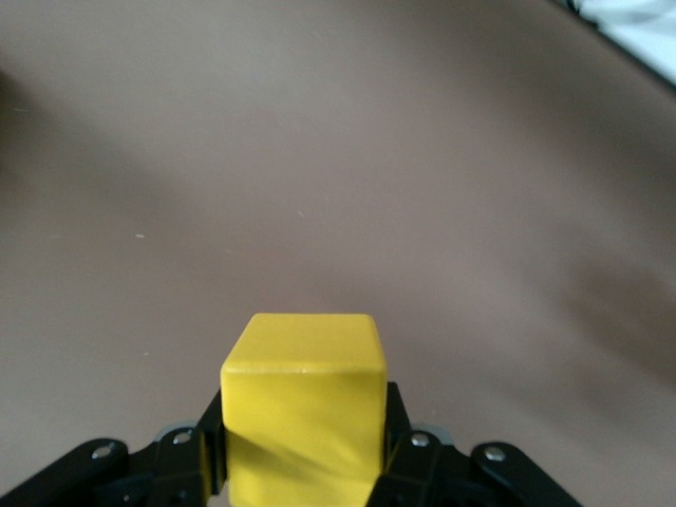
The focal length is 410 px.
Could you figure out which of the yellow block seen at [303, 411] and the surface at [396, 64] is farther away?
the surface at [396, 64]

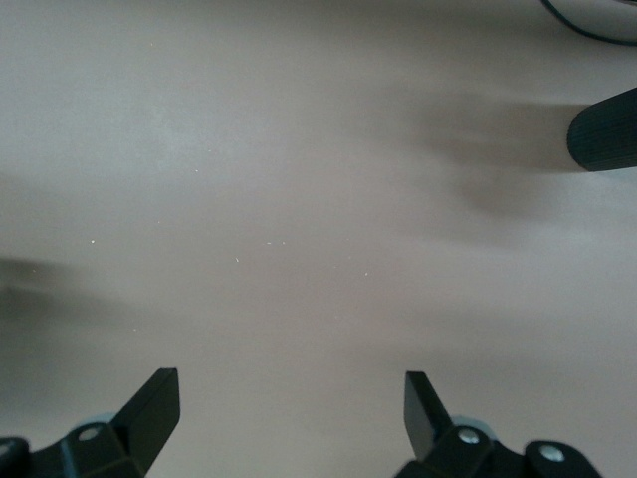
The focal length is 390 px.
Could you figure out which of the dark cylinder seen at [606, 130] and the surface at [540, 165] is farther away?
the surface at [540, 165]

